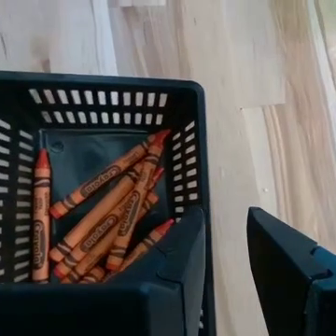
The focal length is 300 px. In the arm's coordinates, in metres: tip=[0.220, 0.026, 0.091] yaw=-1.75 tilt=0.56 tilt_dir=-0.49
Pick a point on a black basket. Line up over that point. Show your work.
Black basket: pixel (89, 84)
Where the gripper would land: (188, 219)
Error right in the picture ~ -0.061 m
Error up in the picture ~ 0.070 m
Picture right, in the arm's axes = (cos(yaw), sin(yaw)) = (cos(-1.75), sin(-1.75)) = (-0.178, -0.984)
Picture up, in the arm's axes = (-sin(yaw), cos(yaw)) = (0.984, -0.178)
Move = error right * picture right + error up * picture up = -0.061 * (-0.178, -0.984) + 0.070 * (0.984, -0.178) = (0.080, 0.048) m
Goal = tip + move = (0.220, 0.026) + (0.080, 0.048) = (0.300, 0.074) m
Distance to move = sqrt(0.080**2 + 0.048**2) = 0.093 m
Lined up to begin with (within 0.02 m)? 0.093 >= 0.02, so no
